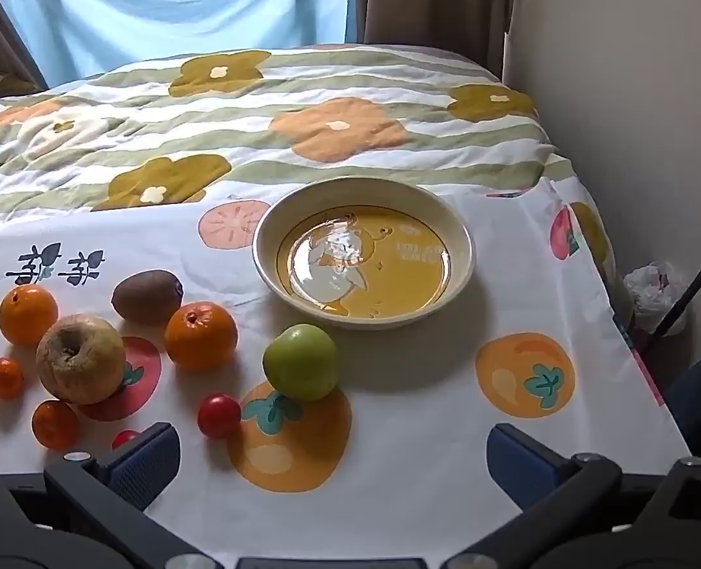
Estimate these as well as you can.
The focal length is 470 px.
nearer of the surface at (347, 218) and the surface at (484, 441)	surface at (484, 441)
deeper object, the surface at (257, 29) vs the printed cloth near (421, 466)	surface at (257, 29)
the surface at (181, 143) depth (cm)	96.3
depth margin the surface at (38, 4) over the green apple near (301, 361) (cm)	93.2
the surface at (171, 174) z distance from camera (cm)	88.8
the surface at (435, 119) depth (cm)	105.0
